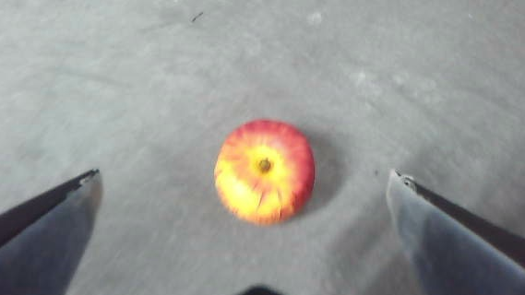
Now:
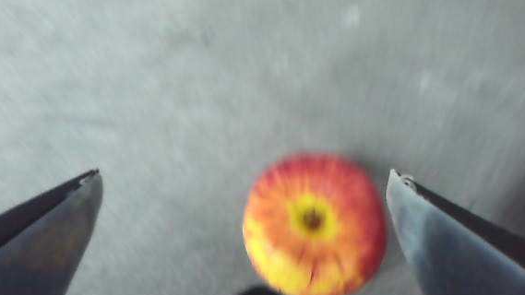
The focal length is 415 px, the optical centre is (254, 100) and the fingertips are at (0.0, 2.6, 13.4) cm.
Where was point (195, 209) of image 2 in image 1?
[174, 156]
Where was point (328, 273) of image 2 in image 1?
[271, 201]
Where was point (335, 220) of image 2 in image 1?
[280, 166]
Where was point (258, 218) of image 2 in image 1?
[228, 160]
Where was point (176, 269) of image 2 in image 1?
[157, 199]
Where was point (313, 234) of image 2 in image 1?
[264, 174]
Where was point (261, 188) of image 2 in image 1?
[232, 140]
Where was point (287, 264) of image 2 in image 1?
[244, 193]
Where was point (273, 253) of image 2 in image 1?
[235, 185]
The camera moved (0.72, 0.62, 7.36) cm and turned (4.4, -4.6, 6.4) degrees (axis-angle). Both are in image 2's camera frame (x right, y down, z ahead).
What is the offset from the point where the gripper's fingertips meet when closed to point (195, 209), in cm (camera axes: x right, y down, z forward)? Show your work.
In image 1: (174, 156)
Lens distortion: small
With the camera's turn undone = (174, 156) rotated by (-4.4, 4.6, -6.4) degrees = (216, 195)
Disparity in x = 216 - 195 = 21 px
Pixels from centre = 216 - 254 = -38 px
Depth = (focal length * move right - pixels from centre * move ahead) / disparity = (415 * 0.72 - (-38) * 7.36) / 21 = (298.8 - (-279.68)) / 21 = 578.48 / 21 = 27.5 cm
Right of the camera = (x - centre x) * depth / focal length = (195 - 254) * 27.5 / 415 = -3.9 cm
Down from the camera = (y - centre y) * depth / focal length = (209 - 100) * 27.5 / 415 = 7.2 cm
From the fingertips = (right, down, depth) - fingertips = (-3.9, 7.2, 27.5) - (0.0, 2.6, 13.4) = (-3.9, 4.6, 14.1) cm
Between the fingers? no
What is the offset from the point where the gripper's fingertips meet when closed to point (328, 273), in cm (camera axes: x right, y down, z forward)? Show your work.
In image 1: (271, 201)
Lens distortion: small
With the camera's turn undone = (271, 201) rotated by (-4.4, 4.6, -6.4) degrees = (319, 232)
Disparity in y = 232 - 273 = -41 px
Pixels from centre = 232 - 100 = 132 px
Depth = (focal length * move down - pixels from centre * move ahead) / disparity = (415 * 0.62 - 132 * 7.36) / (-41) = (257.3 - 971.52) / (-41) = -714.22 / (-41) = 17.4 cm
Right of the camera = (x - centre x) * depth / focal length = (328 - 254) * 17.4 / 415 = 3.1 cm
Down from the camera = (y - centre y) * depth / focal length = (273 - 100) * 17.4 / 415 = 7.3 cm
From the fingertips = (right, down, depth) - fingertips = (3.1, 7.3, 17.4) - (0.0, 2.6, 13.4) = (3.1, 4.7, 4.0) cm
Between the fingers? no
